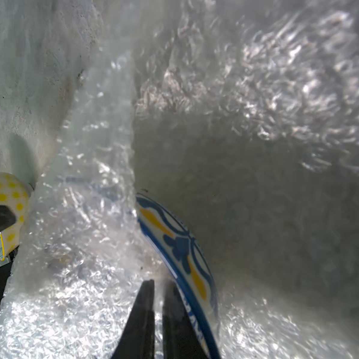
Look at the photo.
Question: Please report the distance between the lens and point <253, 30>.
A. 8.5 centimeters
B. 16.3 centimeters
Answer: A

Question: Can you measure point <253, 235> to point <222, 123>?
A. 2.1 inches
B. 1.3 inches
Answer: A

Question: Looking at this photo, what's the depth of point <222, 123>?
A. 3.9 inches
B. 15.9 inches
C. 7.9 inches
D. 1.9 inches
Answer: A

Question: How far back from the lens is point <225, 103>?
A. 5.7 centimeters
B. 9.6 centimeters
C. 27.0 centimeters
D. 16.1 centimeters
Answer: B

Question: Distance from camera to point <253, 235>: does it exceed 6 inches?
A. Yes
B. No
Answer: B

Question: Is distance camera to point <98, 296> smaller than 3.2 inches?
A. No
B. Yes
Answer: A

